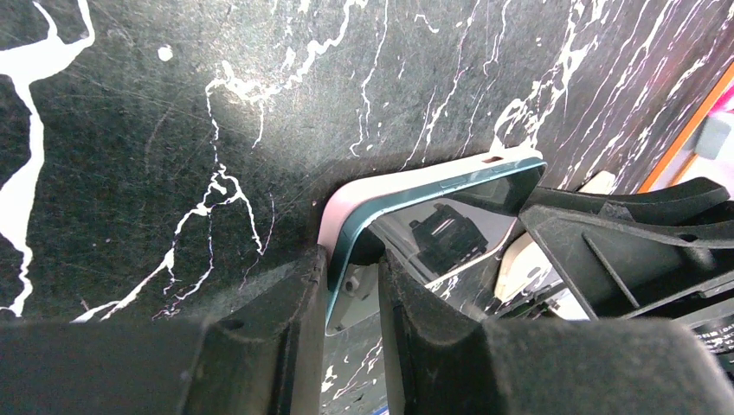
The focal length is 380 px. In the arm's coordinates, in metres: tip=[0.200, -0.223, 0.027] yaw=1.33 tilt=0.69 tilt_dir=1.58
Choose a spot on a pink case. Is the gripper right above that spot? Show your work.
Pink case: pixel (333, 217)
Spot straight below the gripper: (354, 255)
Error right in the image ≈ -0.005 m
Error up in the image ≈ 0.018 m
Image right, in the arm's axes = (cos(yaw), sin(yaw)) = (cos(1.33), sin(1.33)) = (0.238, 0.971)
Image up, in the arm's axes = (-sin(yaw), cos(yaw)) = (-0.971, 0.238)
Move = error right × image right + error up × image up = -0.005 × (0.238, 0.971) + 0.018 × (-0.971, 0.238) = (-0.019, -0.001) m
New position = tip + move = (0.200, -0.223) + (-0.019, -0.001) = (0.181, -0.224) m
Distance to move = √((-0.019)² + (-0.001)²) = 0.019 m
Lined up (within 0.02 m)? 0.019 < 0.02, so yes
